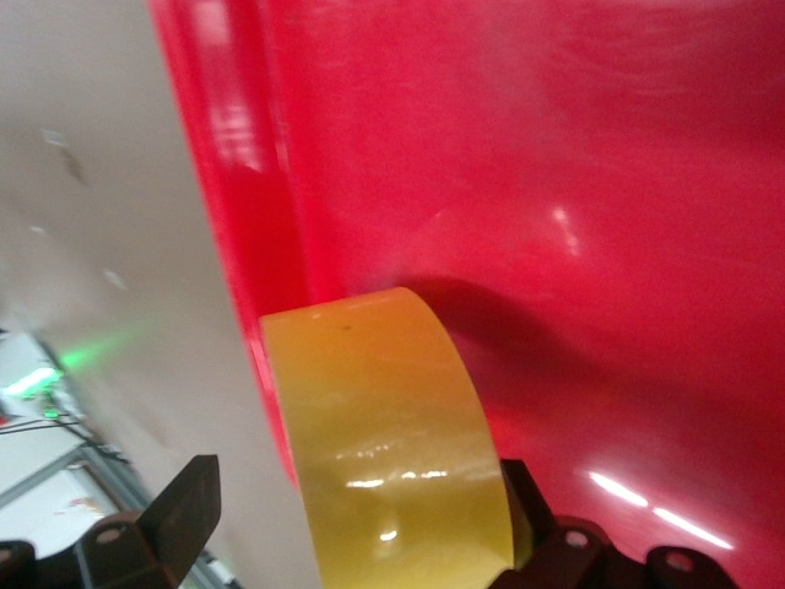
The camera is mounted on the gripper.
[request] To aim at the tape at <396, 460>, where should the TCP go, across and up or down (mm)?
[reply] Right by 11 millimeters, up by 26 millimeters.
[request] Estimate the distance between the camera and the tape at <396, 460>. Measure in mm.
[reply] 114 millimeters.
